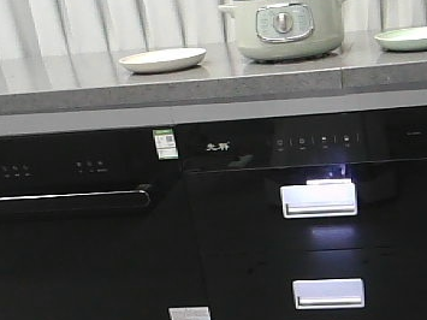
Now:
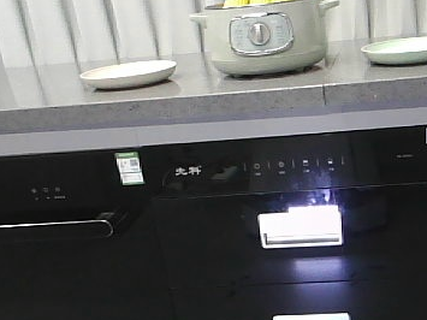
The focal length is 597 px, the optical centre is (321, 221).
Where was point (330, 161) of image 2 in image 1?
[346, 138]
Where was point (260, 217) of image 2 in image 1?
[282, 189]
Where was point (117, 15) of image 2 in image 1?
[147, 8]
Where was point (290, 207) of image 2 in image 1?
[309, 180]
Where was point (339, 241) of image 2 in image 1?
[354, 211]
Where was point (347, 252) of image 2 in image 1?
[360, 221]
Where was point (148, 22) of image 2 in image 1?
[176, 14]
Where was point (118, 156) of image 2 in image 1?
[155, 133]
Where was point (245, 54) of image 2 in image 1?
[270, 41]
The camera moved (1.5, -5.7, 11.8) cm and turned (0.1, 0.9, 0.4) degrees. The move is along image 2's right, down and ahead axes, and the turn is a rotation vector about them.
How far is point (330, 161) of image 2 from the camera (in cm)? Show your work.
Match in image 1: (346, 138)
Lens distortion: small
Without the rotation = (346, 138) rotated by (-0.1, -0.9, -0.4) degrees = (336, 139)
Parallax in y = 139 - 161 = -22 px
Pixels from centre = 139 - 221 = -82 px
Depth = (focal length * move down - pixels from centre * move ahead) / parallax = (597 * (-5.7) - (-82) * 11.8) / (-22) = (-3402.9 - (-967.6)) / (-22) = -2435.3 / (-22) = 110.7 cm
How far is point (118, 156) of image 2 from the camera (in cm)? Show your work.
Match in image 1: (155, 133)
Lens distortion: small
Without the rotation = (155, 133) rotated by (-0.1, -0.9, -0.4) degrees = (144, 135)
Parallax in x = 144 - 118 = 26 px
Pixels from centre = 144 - 321 = -177 px
Depth = (focal length * move right - pixels from centre * move ahead) / parallax = (597 * 1.5 - (-177) * 11.8) / 26 = (895.5 - (-2088.6)) / 26 = 2984.1 / 26 = 114.8 cm
